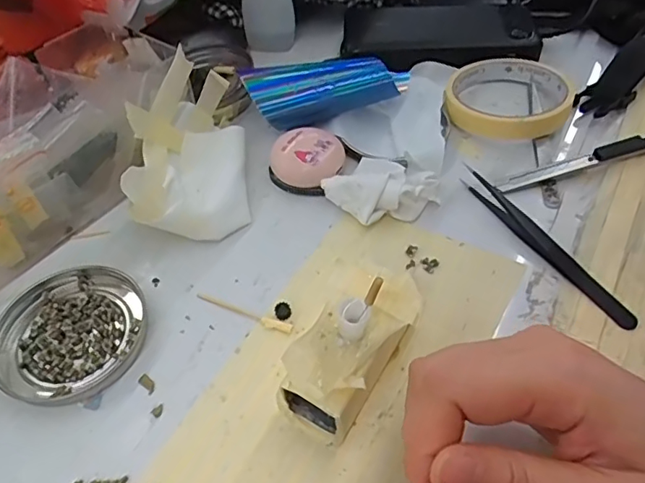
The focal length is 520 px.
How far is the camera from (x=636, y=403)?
169 mm

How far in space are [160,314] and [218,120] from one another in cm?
16.7

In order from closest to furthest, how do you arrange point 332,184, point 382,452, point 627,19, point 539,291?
1. point 382,452
2. point 539,291
3. point 332,184
4. point 627,19

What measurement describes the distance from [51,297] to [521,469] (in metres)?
0.26

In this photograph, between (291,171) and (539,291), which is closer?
(539,291)

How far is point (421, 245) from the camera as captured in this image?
0.31 meters

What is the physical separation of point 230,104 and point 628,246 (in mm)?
284

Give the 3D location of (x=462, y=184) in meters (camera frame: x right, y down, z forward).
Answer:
(0.092, -0.038, 0.344)

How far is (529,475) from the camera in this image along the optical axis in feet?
0.54

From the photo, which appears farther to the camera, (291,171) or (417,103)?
(417,103)

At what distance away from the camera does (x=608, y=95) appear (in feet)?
1.26

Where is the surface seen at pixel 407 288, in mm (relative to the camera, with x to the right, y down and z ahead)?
(41, 23, 253)

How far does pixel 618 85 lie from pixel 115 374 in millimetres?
386

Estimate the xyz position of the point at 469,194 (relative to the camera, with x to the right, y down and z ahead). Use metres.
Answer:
(0.095, -0.031, 0.339)

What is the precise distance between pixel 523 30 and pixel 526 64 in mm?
32

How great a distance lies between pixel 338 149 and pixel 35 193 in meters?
0.18

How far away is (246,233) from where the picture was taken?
0.32 meters

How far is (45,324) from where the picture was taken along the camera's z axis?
0.29 meters

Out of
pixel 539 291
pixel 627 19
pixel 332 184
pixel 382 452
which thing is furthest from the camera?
pixel 627 19

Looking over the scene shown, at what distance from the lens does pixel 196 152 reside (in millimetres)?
342

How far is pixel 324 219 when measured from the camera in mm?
330

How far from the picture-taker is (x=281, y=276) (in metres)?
0.30

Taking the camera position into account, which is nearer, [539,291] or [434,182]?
[539,291]
